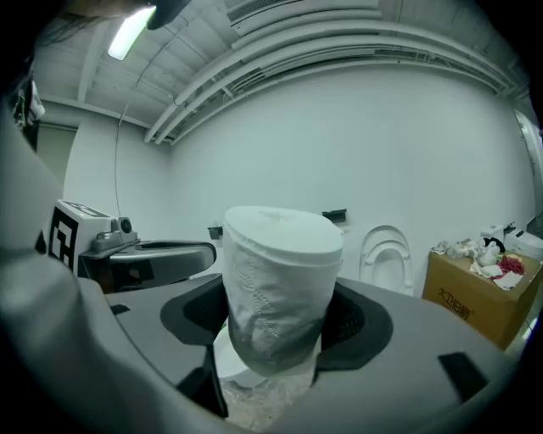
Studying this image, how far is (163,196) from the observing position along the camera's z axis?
1.701 metres

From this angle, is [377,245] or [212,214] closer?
[377,245]

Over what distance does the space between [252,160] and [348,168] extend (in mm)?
852

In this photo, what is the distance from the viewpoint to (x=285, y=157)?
1055 millimetres

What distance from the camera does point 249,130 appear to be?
1.177m

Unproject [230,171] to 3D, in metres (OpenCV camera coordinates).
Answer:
(-0.442, -0.461, 1.280)

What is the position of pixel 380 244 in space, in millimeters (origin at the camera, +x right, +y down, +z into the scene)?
(648, 176, 623)

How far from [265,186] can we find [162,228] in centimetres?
180.9

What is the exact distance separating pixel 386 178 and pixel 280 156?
88.8cm

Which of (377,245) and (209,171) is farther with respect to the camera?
(209,171)

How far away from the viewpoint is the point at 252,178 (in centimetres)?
118.3

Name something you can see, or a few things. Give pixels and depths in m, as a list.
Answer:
- white toilet paper roll (277, 285): 0.054 m

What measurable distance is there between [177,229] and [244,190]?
1.375m

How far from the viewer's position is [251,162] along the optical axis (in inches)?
46.43

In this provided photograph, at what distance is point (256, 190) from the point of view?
46.01 inches

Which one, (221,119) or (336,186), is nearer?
(336,186)

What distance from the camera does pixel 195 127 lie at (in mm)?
1525

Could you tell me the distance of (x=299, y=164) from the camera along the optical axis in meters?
1.012
